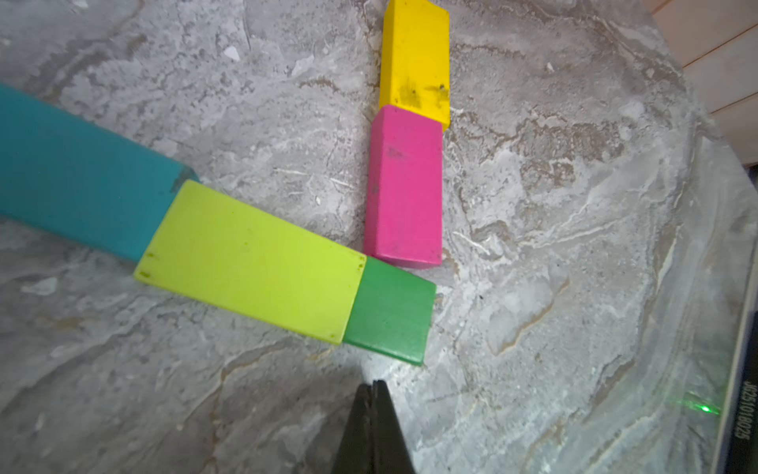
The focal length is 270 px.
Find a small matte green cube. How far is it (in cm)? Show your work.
Pixel: (389, 318)
Edges: (354, 299), (431, 323)
Size in the image = √((431 − 354)² + (323 − 299)²) = 81 px
Real size ≈ 2.9 cm
Distance = focal length × real size / size in the image = 270 × 2.9 / 81 = 9.7 cm
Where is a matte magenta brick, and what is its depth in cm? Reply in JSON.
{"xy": [403, 188], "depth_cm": 10.2}
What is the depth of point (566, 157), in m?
0.17
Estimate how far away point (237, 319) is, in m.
0.09
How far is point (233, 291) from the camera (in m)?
0.07
